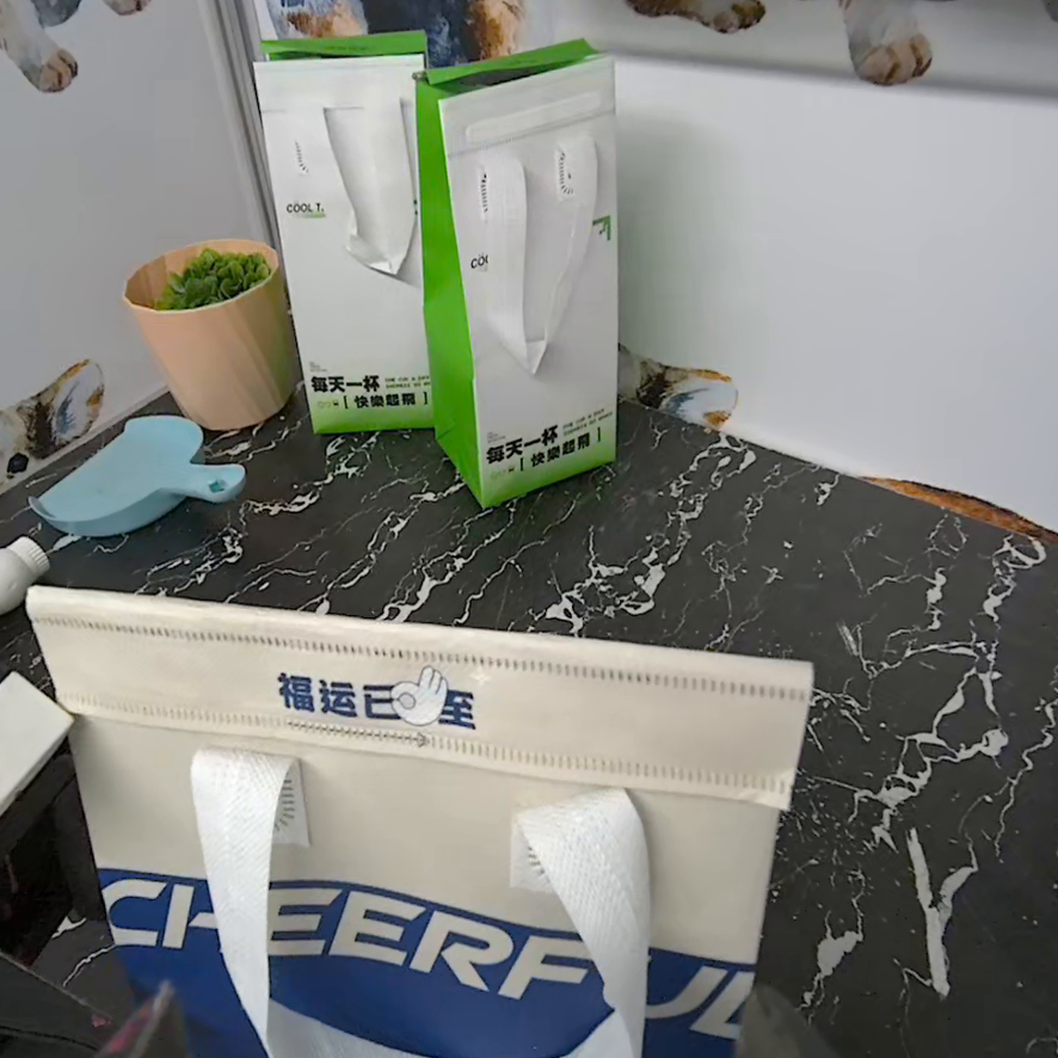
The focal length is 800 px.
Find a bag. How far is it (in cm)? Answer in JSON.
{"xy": [430, 838], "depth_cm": 20.6}
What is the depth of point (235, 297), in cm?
70.4
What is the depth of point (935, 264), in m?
0.532
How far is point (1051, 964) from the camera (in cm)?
37.0
